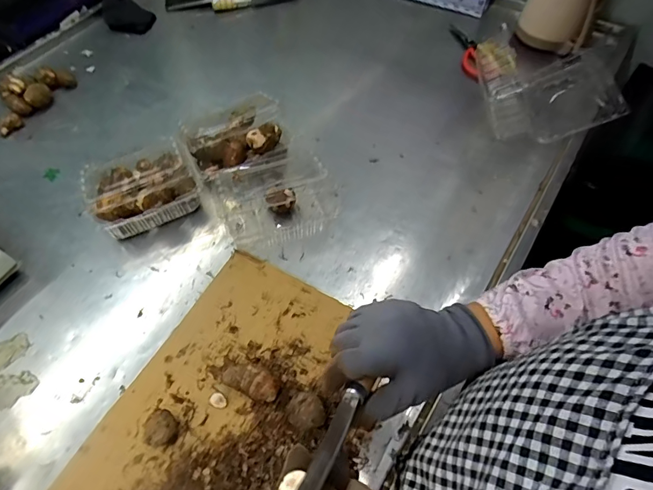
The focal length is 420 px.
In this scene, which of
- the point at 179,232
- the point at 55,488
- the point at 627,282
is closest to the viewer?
the point at 627,282

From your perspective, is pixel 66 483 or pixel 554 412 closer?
pixel 554 412

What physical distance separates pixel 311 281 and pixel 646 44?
793 millimetres

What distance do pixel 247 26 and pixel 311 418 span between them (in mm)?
1016

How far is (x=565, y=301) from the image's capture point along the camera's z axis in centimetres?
36.2

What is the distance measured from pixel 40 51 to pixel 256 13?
0.526 metres

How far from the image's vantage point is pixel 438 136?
80.1 cm

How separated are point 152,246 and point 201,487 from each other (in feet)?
1.230

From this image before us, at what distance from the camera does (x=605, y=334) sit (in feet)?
0.837

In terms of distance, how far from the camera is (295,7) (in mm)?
1079

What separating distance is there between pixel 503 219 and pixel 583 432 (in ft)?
1.562

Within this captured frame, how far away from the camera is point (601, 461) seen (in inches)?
8.01

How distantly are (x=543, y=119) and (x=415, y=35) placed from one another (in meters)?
0.425

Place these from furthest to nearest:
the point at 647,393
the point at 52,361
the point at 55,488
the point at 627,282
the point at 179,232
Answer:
the point at 179,232
the point at 52,361
the point at 55,488
the point at 627,282
the point at 647,393

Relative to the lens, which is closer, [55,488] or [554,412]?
[554,412]

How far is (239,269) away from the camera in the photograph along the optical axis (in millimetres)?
622

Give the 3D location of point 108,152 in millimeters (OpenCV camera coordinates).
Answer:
(-406, -172, 757)

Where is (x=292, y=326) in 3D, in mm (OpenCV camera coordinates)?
(-47, 111, 573)

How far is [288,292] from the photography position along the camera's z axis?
60.0cm

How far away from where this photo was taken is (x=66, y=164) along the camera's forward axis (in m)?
0.753

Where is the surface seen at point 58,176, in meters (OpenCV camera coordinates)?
(-0.489, -0.125, 0.734)

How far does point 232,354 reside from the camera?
55.0 cm

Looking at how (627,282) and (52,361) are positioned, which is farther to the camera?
(52,361)
